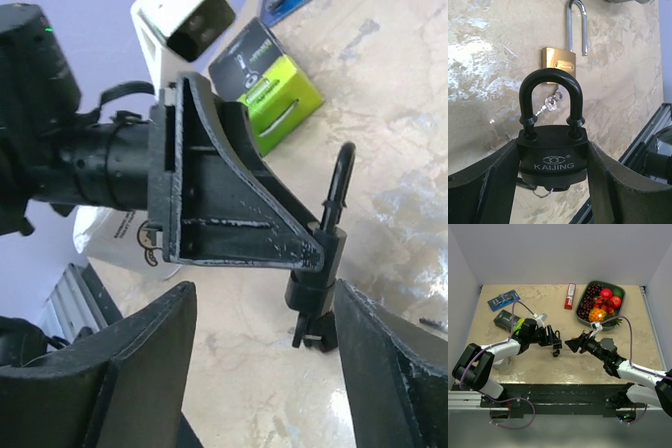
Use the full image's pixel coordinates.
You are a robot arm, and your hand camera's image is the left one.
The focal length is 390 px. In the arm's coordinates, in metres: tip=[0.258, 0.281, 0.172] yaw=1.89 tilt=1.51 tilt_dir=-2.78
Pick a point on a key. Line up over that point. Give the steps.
Key: at (310, 333)
Where the gripper would land: (425, 378)
Gap right in the image ≈ -0.046 m
Gap up in the image ≈ 0.025 m
Image right, in the arm's axes = (cos(yaw), sin(yaw)) = (cos(1.89), sin(1.89)) = (-0.314, 0.949)
Image up, in the arm's axes = (-sin(yaw), cos(yaw)) = (-0.949, -0.314)
Move = gap right × image right + gap up × image up = -0.046 × (-0.314, 0.949) + 0.025 × (-0.949, -0.314) = (-0.009, -0.052) m
Goal = tip + move = (0.258, 0.281) + (-0.009, -0.052) = (0.249, 0.229) m
Distance to move = √((-0.009)² + (-0.052)²) = 0.053 m
Lined up before moving (within 0.02 m)? 0.053 ≥ 0.02, so no
